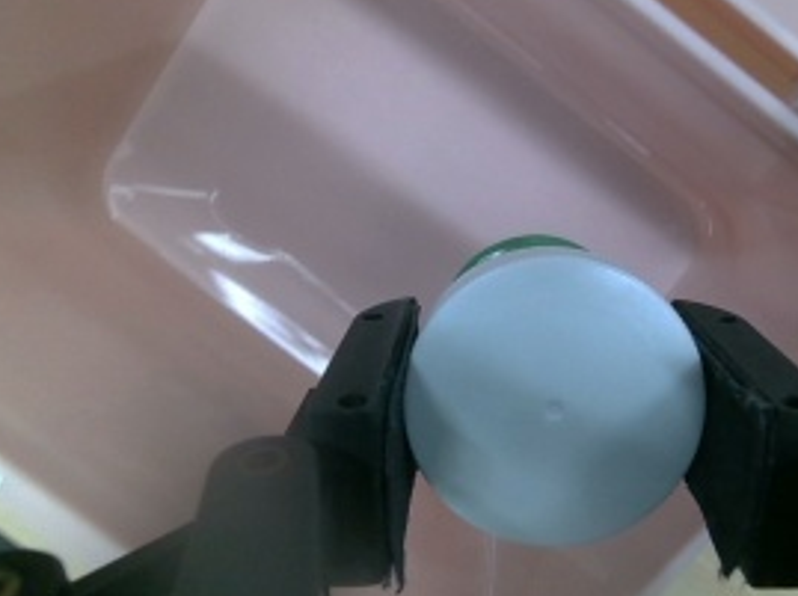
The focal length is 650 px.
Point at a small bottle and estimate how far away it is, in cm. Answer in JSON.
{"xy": [553, 392], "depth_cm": 8.5}
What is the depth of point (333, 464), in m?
0.074
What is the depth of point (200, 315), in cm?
24.9
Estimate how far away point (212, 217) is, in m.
0.254
